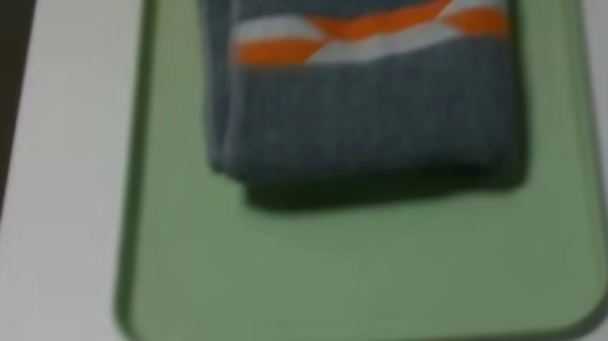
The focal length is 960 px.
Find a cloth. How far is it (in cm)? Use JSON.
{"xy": [357, 54], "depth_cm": 51.7}
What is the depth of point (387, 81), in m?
0.51
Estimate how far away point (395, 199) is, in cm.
53.0
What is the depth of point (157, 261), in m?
0.53
